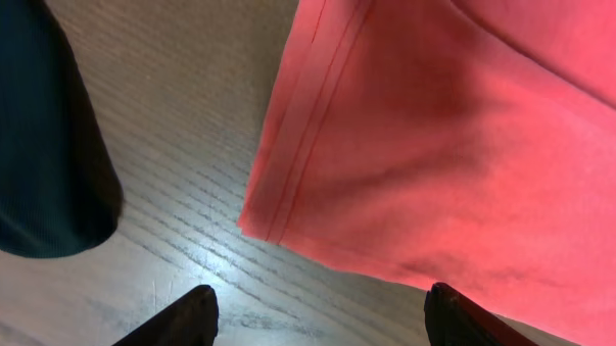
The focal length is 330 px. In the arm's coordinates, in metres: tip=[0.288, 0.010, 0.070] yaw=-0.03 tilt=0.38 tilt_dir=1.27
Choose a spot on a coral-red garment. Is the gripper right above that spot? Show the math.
Coral-red garment: at (449, 166)
Going straight down, the gripper lands at: (303, 232)
Offset right in the picture ~ 0.079 m
Offset up in the picture ~ 0.036 m
Picture right, in the arm's axes = (cos(yaw), sin(yaw)) = (cos(-0.03), sin(-0.03)) = (1.000, -0.030)
Picture up, in the arm's axes = (-sin(yaw), cos(yaw)) = (0.030, 1.000)
Move = offset right * picture right + offset up * picture up = 0.079 * (1.000, -0.030) + 0.036 * (0.030, 1.000) = (0.080, 0.034) m
New position = tip + move = (0.288, 0.010) + (0.080, 0.034) = (0.368, 0.044) m
Distance to move = sqrt(0.080**2 + 0.034**2) = 0.087 m
Lined up (within 0.02 m)? 0.087 >= 0.02, so no
